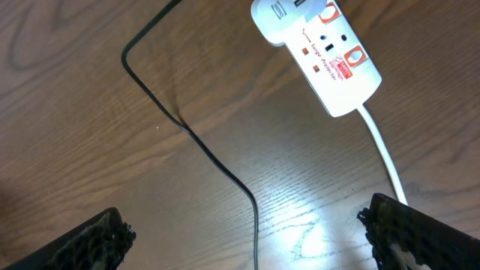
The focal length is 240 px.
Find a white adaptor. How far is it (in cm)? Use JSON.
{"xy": [319, 37], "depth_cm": 25.7}
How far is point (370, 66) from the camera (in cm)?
25.4
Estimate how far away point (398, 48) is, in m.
0.267
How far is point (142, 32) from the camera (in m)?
0.318
